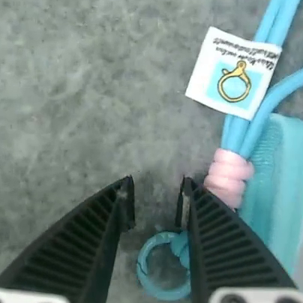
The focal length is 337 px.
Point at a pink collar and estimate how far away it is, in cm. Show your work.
Location: (227, 176)
Endpoints: (208, 170), (244, 185)
Span in the image = sqrt((244 - 208)**2 + (185 - 170)**2) = 39 px
Physical span ~ 1.4 cm
Distance from the camera = focal length * physical span / span in the image = 337 * 1.4 / 39 = 12.1 cm
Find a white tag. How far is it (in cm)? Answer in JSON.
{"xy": [232, 71], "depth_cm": 12.8}
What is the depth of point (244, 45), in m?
0.129
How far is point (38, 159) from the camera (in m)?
0.125
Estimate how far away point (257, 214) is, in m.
0.119
